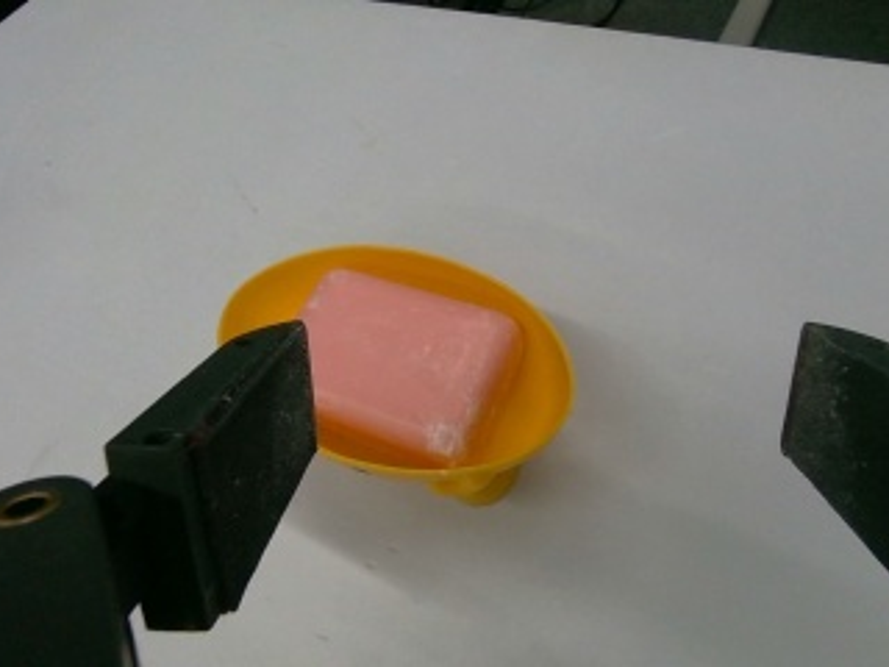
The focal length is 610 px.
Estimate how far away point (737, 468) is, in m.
0.21
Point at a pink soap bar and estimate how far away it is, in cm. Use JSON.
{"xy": [415, 351], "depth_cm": 19.2}
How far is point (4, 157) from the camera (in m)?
0.37
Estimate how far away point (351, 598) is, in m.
0.21
